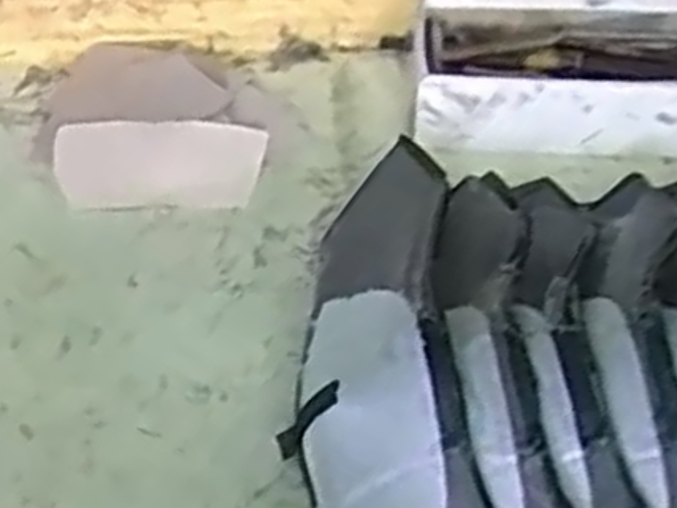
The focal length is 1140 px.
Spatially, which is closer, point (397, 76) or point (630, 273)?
point (630, 273)

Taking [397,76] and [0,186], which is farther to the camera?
[397,76]

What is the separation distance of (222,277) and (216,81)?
0.143 m

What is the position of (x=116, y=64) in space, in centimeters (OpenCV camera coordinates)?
(-14.0, -12.0, 71.7)

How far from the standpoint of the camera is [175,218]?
631mm

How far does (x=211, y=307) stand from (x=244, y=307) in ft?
0.058

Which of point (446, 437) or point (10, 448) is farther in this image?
point (10, 448)

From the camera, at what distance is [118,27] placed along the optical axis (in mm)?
714

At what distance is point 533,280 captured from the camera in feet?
1.791

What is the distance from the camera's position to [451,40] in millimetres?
712

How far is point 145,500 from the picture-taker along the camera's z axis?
49.9 centimetres

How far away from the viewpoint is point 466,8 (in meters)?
0.711

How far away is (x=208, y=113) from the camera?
0.667m

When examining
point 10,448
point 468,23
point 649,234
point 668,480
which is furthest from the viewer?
point 468,23

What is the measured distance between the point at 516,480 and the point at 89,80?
39.1 centimetres

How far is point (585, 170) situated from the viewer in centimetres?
66.1

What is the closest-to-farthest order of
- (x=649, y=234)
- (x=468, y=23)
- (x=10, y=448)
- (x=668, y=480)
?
(x=668, y=480), (x=10, y=448), (x=649, y=234), (x=468, y=23)

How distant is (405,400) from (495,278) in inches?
3.87

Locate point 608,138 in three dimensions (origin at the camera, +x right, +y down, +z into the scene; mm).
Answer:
(151, -65, 658)

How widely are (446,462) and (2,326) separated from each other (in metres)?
0.245

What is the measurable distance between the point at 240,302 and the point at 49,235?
0.376 feet

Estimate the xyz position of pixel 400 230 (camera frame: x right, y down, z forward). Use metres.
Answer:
(0.030, -0.011, 0.557)

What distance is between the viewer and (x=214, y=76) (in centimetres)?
69.2
